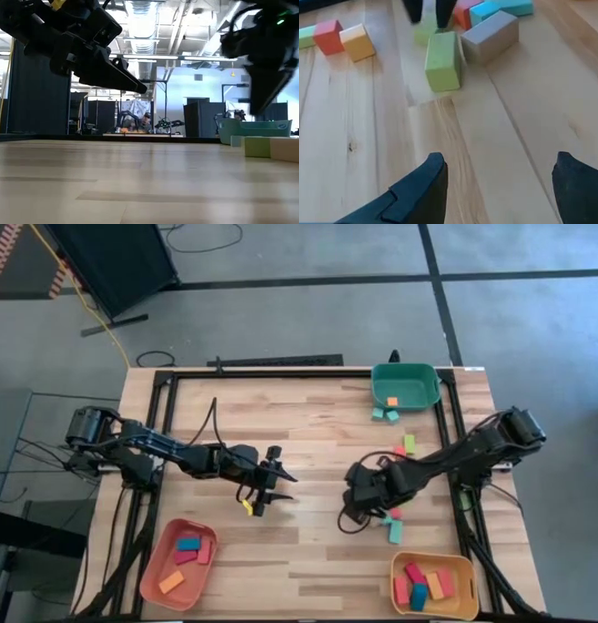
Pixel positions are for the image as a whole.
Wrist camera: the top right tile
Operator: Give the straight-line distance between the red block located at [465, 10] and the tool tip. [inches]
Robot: ~10.7in
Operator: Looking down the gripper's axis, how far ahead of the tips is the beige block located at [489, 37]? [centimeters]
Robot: ~21.4cm
